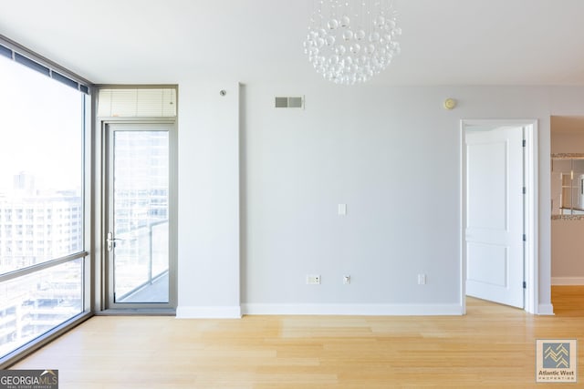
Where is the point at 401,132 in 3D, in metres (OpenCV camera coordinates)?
(1.31, -0.74, 3.60)

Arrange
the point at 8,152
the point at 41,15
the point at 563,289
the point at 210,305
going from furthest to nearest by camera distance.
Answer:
1. the point at 563,289
2. the point at 210,305
3. the point at 8,152
4. the point at 41,15

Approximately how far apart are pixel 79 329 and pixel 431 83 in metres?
4.78

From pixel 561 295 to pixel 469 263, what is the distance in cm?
132

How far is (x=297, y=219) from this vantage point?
362 centimetres

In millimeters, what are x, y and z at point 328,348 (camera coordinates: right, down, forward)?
(339, 1448, 2830)

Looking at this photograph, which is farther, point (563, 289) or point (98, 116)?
point (563, 289)

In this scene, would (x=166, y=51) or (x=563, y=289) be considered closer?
(x=166, y=51)

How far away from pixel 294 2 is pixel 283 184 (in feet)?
6.45

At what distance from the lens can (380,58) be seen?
1869 millimetres

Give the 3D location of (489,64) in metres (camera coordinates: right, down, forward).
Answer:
(1.97, -1.30, 3.01)

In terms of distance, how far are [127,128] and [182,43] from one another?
1.53 m

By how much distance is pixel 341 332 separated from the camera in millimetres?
3137

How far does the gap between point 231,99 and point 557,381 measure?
397 centimetres

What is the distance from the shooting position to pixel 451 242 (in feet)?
11.8

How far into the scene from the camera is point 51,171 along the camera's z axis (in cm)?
311

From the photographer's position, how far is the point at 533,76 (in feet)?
10.9

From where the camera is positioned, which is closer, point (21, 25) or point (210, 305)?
point (21, 25)

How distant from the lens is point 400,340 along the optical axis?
9.80 ft

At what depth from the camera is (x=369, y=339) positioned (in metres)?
3.00

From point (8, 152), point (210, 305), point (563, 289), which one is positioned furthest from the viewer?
point (563, 289)

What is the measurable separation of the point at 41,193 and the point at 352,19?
10.7 feet

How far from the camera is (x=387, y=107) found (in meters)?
3.60
